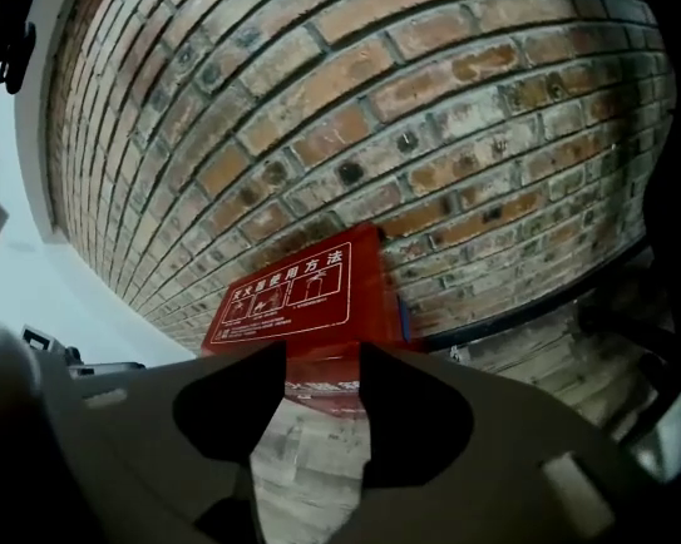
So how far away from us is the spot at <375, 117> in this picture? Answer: The spot at <375, 117> sits about 191 mm away.
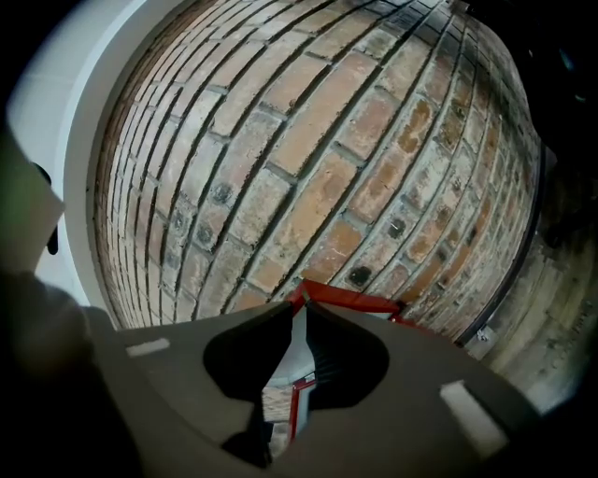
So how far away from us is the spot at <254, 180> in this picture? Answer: The spot at <254, 180> sits about 176 mm away.
